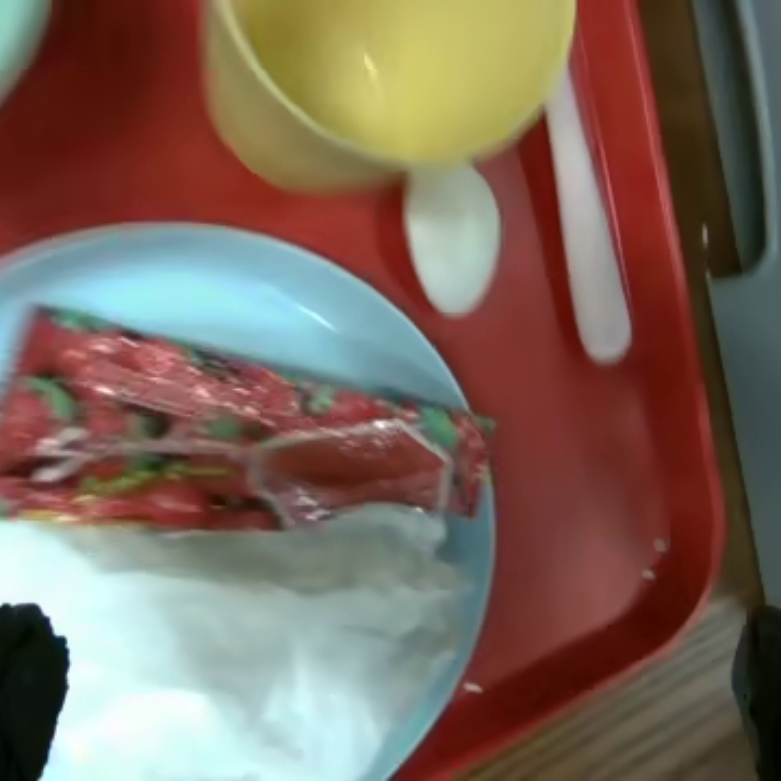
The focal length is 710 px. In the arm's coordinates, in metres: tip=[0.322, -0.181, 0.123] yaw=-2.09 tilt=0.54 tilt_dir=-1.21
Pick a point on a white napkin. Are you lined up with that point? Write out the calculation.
White napkin: at (139, 630)
Spot straight below the gripper: (255, 494)
Offset right in the image ≈ -0.031 m
Offset up in the image ≈ -0.034 m
Image right, in the arm's axes = (cos(yaw), sin(yaw)) = (cos(-2.09), sin(-2.09)) = (-0.496, -0.868)
Image up, in the arm's axes = (-sin(yaw), cos(yaw)) = (0.868, -0.496)
Move = offset right × image right + offset up × image up = -0.031 × (-0.496, -0.868) + (-0.034) × (0.868, -0.496) = (-0.014, 0.044) m
Goal = tip + move = (0.322, -0.181) + (-0.014, 0.044) = (0.308, -0.137) m
Length of the move = √((-0.014)² + 0.044²) = 0.046 m
Lined up (within 0.02 m)? 0.046 ≥ 0.02, so no
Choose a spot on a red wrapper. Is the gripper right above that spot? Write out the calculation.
Red wrapper: at (237, 434)
Spot straight below the gripper: (255, 494)
Offset right in the image ≈ -0.005 m
Offset up in the image ≈ 0.017 m
Image right, in the arm's axes = (cos(yaw), sin(yaw)) = (cos(-2.09), sin(-2.09)) = (-0.496, -0.868)
Image up, in the arm's axes = (-sin(yaw), cos(yaw)) = (0.868, -0.496)
Move = offset right × image right + offset up × image up = -0.005 × (-0.496, -0.868) + 0.017 × (0.868, -0.496) = (0.017, -0.004) m
Goal = tip + move = (0.322, -0.181) + (0.017, -0.004) = (0.339, -0.185) m
Length of the move = √(0.017² + (-0.004)²) = 0.017 m
Lined up (within 0.02 m)? 0.017 < 0.02, so yes
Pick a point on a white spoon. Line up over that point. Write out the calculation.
White spoon: at (452, 228)
Spot straight below the gripper: (255, 494)
Offset right in the image ≈ 0.065 m
Offset up in the image ≈ 0.081 m
Image right, in the arm's axes = (cos(yaw), sin(yaw)) = (cos(-2.09), sin(-2.09)) = (-0.496, -0.868)
Image up, in the arm's axes = (-sin(yaw), cos(yaw)) = (0.868, -0.496)
Move = offset right × image right + offset up × image up = 0.065 × (-0.496, -0.868) + 0.081 × (0.868, -0.496) = (0.038, -0.097) m
Goal = tip + move = (0.322, -0.181) + (0.038, -0.097) = (0.360, -0.278) m
Length of the move = √(0.038² + (-0.097)²) = 0.104 m
Lined up before the move (within 0.02 m)? 0.104 ≥ 0.02, so no
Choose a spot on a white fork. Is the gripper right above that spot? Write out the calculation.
White fork: at (586, 218)
Spot straight below the gripper: (255, 494)
Offset right in the image ≈ 0.119 m
Offset up in the image ≈ 0.090 m
Image right, in the arm's axes = (cos(yaw), sin(yaw)) = (cos(-2.09), sin(-2.09)) = (-0.496, -0.868)
Image up, in the arm's axes = (-sin(yaw), cos(yaw)) = (0.868, -0.496)
Move = offset right × image right + offset up × image up = 0.119 × (-0.496, -0.868) + 0.090 × (0.868, -0.496) = (0.019, -0.148) m
Goal = tip + move = (0.322, -0.181) + (0.019, -0.148) = (0.341, -0.329) m
Length of the move = √(0.019² + (-0.148)²) = 0.149 m
Lined up (within 0.02 m)? 0.149 ≥ 0.02, so no
